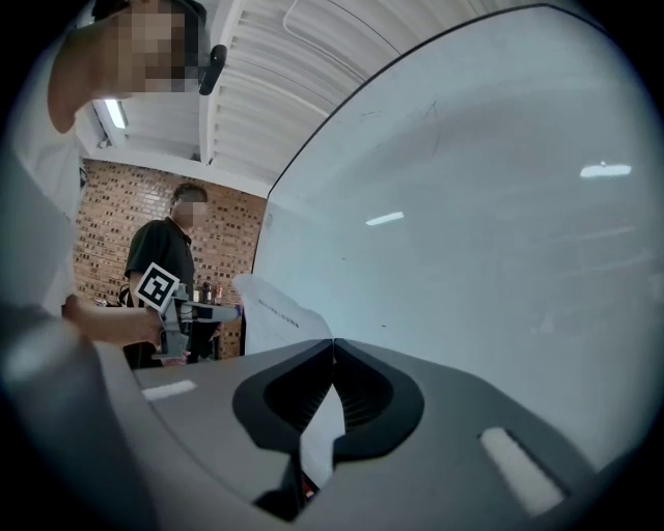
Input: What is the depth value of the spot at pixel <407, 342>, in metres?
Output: Approximately 0.111 metres.
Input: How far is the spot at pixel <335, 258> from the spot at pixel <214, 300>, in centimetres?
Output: Straight line: 173.1 centimetres.
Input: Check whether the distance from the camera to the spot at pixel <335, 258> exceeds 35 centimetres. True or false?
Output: False
